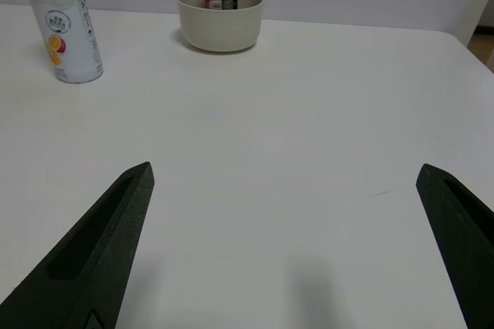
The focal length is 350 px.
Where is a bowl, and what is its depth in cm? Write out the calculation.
Position in the image: (220, 29)
Endpoints: (180, 24), (260, 24)
Size in pixels = 260 − 180 = 80 px
Physical size ≈ 10.4 cm
Distance from the camera = focal length × physical size / size in pixels = 350 × 10.4 / 80 = 45.5 cm
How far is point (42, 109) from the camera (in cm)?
34.4
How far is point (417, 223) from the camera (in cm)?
25.5
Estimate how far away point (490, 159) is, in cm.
32.8
